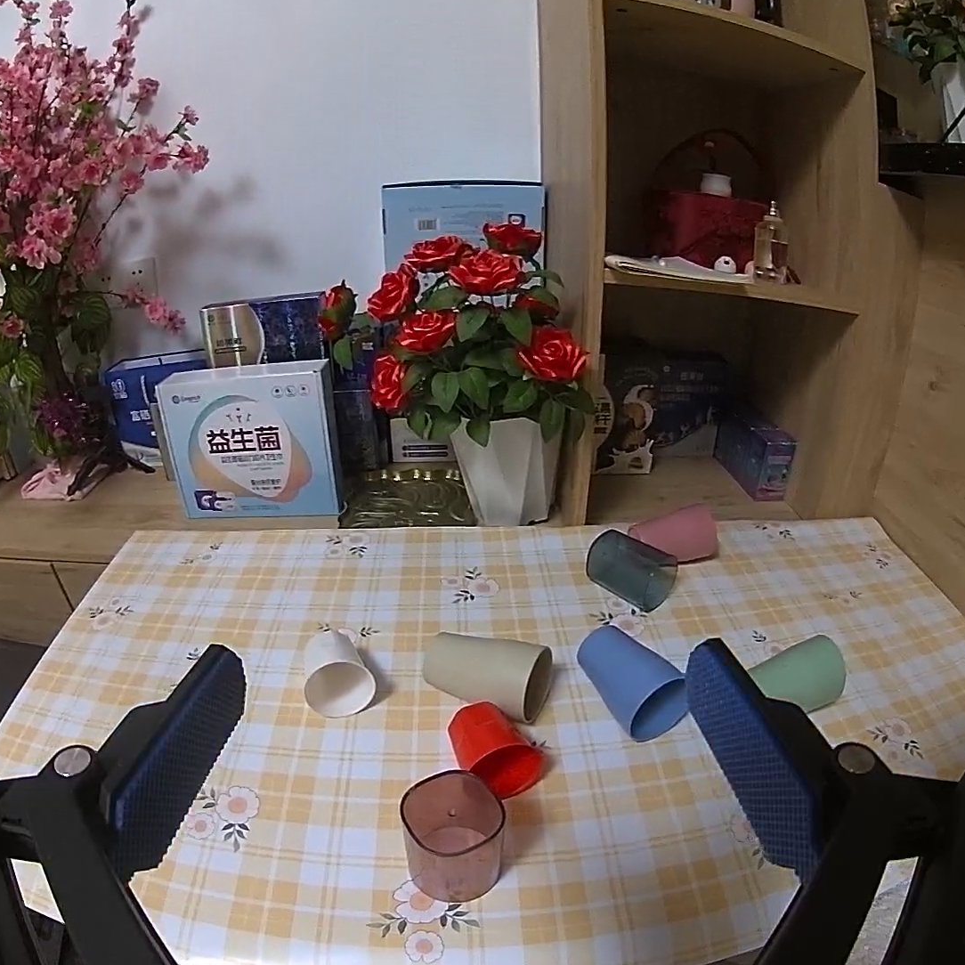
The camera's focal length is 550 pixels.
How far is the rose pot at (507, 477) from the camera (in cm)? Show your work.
Real size ≈ 13.4 cm
Edges: (464, 479), (557, 465)
Size in pixels = √((557 - 464)² + (479 - 465)²) = 94 px
Distance from the camera = focal length × real size / size in pixels = 550 × 13.4 / 94 = 78.4 cm
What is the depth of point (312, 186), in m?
0.882
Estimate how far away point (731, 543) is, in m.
0.720
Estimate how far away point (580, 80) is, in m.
0.531
